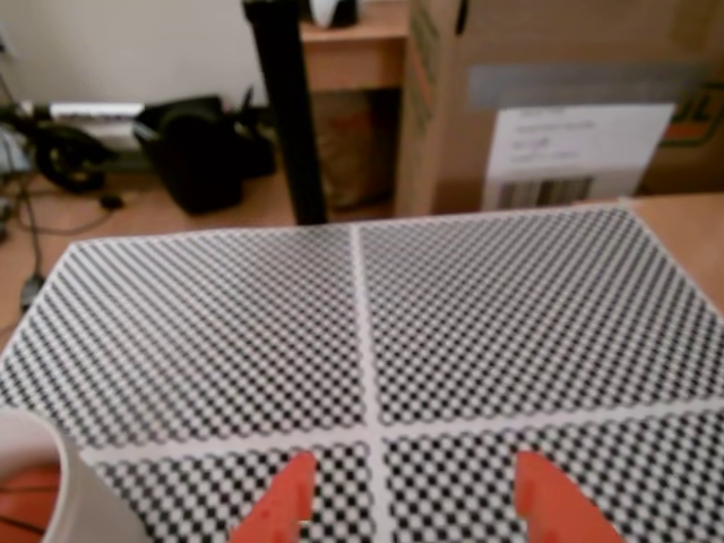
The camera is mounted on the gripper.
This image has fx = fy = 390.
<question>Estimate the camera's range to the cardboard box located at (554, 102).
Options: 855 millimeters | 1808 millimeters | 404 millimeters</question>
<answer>404 millimeters</answer>
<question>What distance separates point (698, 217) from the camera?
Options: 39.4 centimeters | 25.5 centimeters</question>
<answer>39.4 centimeters</answer>
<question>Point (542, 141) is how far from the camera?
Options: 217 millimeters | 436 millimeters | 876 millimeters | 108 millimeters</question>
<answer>436 millimeters</answer>
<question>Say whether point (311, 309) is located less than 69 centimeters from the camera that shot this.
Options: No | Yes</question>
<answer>Yes</answer>
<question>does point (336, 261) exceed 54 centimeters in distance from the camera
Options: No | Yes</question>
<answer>No</answer>
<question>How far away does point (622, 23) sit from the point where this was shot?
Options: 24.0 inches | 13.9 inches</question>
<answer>13.9 inches</answer>
